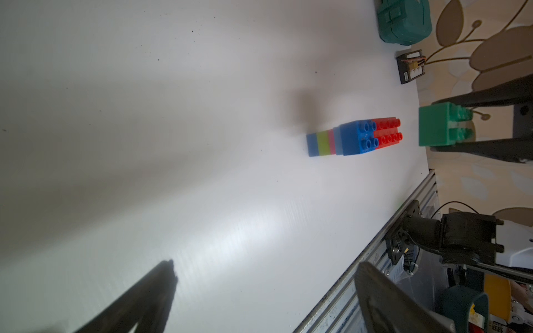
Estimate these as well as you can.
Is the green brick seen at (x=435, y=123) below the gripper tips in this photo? no
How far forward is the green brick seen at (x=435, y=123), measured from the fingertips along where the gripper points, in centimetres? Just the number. 9
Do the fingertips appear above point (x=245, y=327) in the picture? yes
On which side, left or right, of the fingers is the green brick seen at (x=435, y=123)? right
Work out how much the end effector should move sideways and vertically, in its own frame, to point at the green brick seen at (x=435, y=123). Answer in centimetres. right: 14, up: 5
